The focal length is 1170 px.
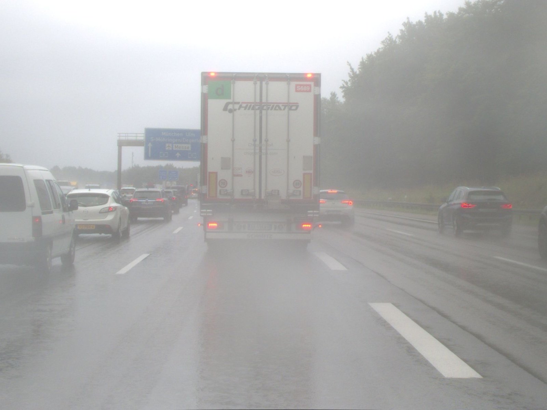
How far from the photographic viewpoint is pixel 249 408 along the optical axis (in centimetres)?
2506

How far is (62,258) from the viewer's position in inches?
743

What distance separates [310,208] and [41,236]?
7891mm

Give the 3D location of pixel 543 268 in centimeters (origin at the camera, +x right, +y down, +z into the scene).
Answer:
(514, 120, 2234)

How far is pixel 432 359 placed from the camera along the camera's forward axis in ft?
34.0

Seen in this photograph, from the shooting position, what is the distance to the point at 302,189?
2519 centimetres

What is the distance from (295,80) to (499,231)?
1332 centimetres

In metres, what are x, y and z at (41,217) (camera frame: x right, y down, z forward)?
(-3.72, 0.19, 18.73)

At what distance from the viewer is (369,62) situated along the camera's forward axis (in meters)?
25.0

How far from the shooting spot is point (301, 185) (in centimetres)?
2504

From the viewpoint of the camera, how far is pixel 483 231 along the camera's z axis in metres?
35.9

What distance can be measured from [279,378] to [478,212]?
42.8ft

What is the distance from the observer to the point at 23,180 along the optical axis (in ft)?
62.0

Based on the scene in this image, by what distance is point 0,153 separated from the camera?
1877 cm

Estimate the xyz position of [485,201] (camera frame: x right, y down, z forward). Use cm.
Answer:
(657, -11, 3623)

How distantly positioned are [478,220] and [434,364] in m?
26.5
